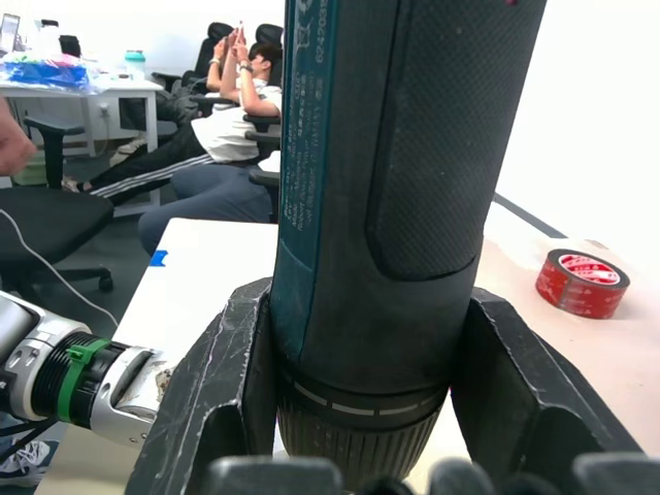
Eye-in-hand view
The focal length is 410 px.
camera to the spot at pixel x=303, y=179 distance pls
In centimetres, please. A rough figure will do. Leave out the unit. 6
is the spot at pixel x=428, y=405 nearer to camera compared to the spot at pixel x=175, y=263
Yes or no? yes
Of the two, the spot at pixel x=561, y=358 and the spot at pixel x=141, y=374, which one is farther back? spot at pixel x=141, y=374
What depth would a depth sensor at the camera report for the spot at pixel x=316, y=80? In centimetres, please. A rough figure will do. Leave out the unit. 6
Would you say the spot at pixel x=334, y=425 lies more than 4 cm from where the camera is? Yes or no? yes
